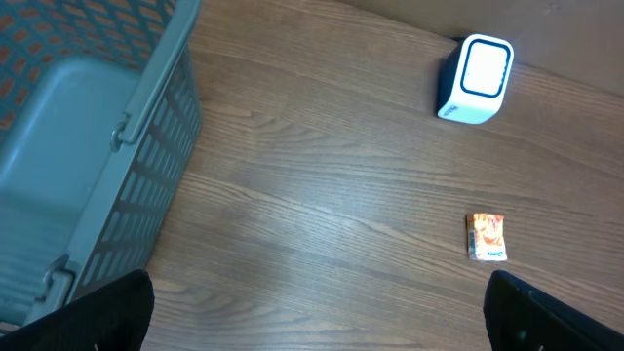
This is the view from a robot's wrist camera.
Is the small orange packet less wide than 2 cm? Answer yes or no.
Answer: no
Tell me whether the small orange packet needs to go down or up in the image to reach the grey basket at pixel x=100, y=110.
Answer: up
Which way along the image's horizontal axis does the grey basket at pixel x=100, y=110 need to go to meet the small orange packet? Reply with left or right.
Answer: right
